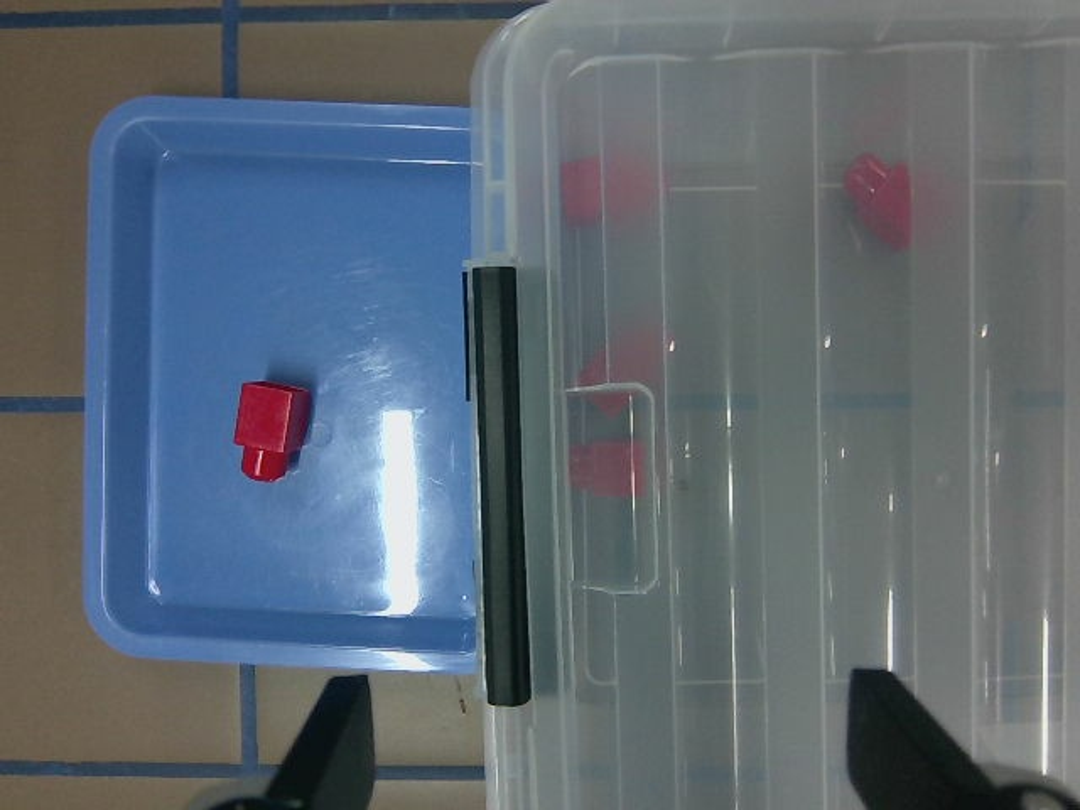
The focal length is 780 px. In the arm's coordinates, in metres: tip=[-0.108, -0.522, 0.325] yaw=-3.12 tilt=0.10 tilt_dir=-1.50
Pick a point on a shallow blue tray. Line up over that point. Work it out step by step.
Shallow blue tray: at (279, 240)
Going straight down, the gripper lands at: (572, 492)
Offset right in the image ≈ -0.178 m
Offset up in the image ≈ 0.159 m
Image right, in the arm's axes = (cos(yaw), sin(yaw)) = (cos(-3.12), sin(-3.12)) = (-1.000, -0.022)
Image up, in the arm's axes = (-sin(yaw), cos(yaw)) = (0.022, -1.000)
Move = offset right * image right + offset up * image up = -0.178 * (-1.000, -0.022) + 0.159 * (0.022, -1.000) = (0.181, -0.155) m
Goal = tip + move = (-0.108, -0.522) + (0.181, -0.155) = (0.073, -0.677) m
Length of the move = sqrt(0.181^2 + (-0.155)^2) = 0.238 m
Lined up before the move (within 0.02 m)? 0.238 >= 0.02, so no
